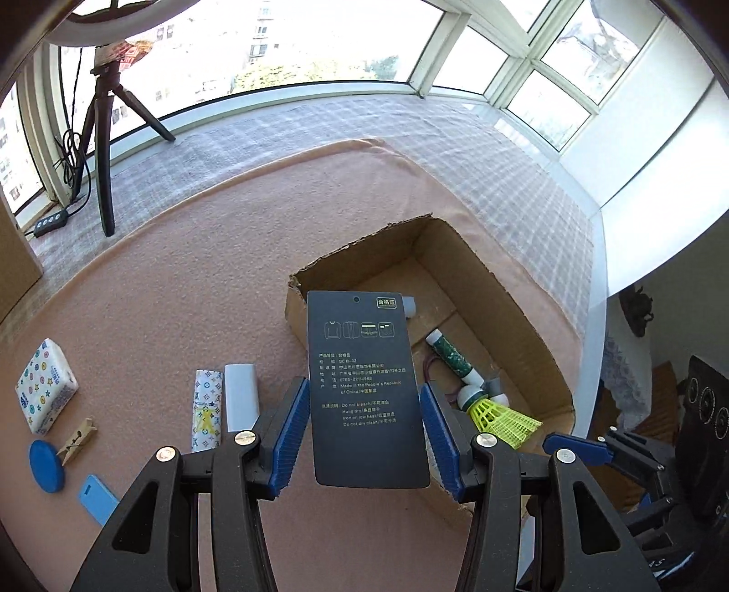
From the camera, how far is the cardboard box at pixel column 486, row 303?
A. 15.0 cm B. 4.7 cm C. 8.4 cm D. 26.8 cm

D

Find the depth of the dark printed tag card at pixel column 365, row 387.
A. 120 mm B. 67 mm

A

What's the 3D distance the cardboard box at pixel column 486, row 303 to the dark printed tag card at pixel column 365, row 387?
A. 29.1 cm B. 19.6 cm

B

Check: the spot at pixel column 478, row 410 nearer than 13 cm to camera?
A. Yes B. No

B

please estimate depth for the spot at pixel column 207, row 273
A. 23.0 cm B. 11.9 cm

A

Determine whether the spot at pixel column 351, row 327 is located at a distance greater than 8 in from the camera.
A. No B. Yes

A

